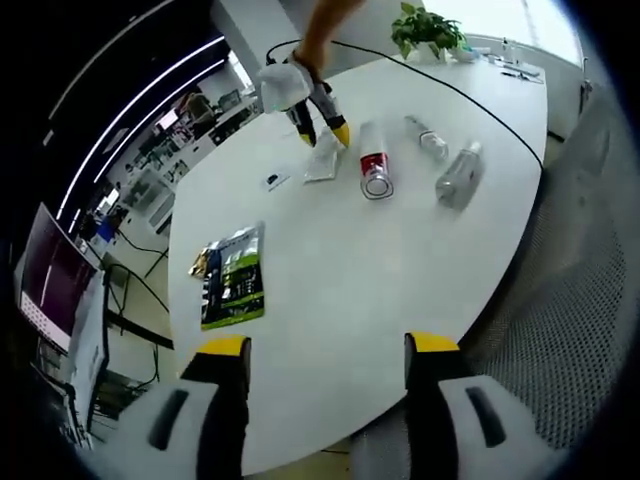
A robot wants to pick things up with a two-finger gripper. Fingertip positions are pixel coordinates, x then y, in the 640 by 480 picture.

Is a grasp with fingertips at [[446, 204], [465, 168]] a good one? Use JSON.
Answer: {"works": false, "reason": "finger_hits_object"}

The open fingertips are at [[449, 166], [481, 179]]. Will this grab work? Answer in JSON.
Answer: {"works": true}

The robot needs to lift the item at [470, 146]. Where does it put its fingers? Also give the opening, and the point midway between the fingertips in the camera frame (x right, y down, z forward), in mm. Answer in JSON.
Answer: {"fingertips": [[448, 157], [491, 177]], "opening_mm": 70, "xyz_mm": [194, -98, 218]}

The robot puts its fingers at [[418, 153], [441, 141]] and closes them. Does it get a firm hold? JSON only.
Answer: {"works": true}

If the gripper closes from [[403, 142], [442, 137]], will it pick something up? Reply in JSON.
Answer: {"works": true}

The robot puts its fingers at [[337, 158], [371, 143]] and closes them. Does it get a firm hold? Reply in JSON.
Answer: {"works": false, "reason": "finger_hits_object"}

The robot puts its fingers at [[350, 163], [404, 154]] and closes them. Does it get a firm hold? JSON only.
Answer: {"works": true}

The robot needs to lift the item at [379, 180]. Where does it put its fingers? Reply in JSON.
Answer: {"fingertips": [[357, 161], [396, 155]]}

